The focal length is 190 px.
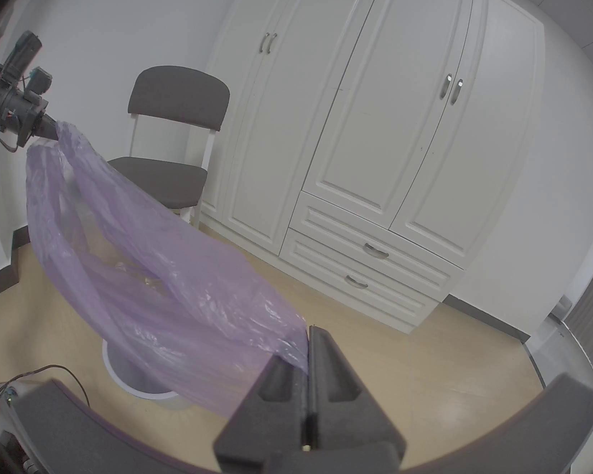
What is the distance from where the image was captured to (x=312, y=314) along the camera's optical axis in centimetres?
79.3

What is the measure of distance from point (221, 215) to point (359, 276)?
0.809 metres

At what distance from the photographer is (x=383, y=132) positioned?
0.584m

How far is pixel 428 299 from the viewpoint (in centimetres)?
70.3

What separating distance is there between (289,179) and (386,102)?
19.60 inches

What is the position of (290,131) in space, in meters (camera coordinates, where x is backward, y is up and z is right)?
(-0.718, 0.441, -0.029)

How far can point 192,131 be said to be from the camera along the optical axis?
915 millimetres

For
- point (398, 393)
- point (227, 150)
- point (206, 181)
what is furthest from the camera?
point (206, 181)

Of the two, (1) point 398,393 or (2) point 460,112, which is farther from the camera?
(1) point 398,393

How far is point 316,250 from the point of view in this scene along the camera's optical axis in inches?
33.61

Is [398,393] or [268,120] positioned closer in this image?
[398,393]

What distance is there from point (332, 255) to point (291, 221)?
245mm

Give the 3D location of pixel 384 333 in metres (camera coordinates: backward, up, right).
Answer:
(-0.795, -0.475, 0.425)

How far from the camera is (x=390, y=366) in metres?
0.631

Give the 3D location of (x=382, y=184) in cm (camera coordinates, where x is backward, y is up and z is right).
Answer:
(-64.9, 20.0, 32.5)

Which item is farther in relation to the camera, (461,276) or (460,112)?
(461,276)

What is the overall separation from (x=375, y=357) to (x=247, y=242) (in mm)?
844

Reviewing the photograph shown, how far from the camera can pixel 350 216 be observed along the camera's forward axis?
0.734m

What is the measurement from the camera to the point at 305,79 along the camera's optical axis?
0.614 m

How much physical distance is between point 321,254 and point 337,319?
1.030ft

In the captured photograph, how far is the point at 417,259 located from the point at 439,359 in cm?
59.7

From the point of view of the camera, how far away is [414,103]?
19.70 inches

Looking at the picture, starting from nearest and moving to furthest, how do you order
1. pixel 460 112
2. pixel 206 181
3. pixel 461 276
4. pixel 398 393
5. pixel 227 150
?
pixel 460 112
pixel 398 393
pixel 461 276
pixel 227 150
pixel 206 181
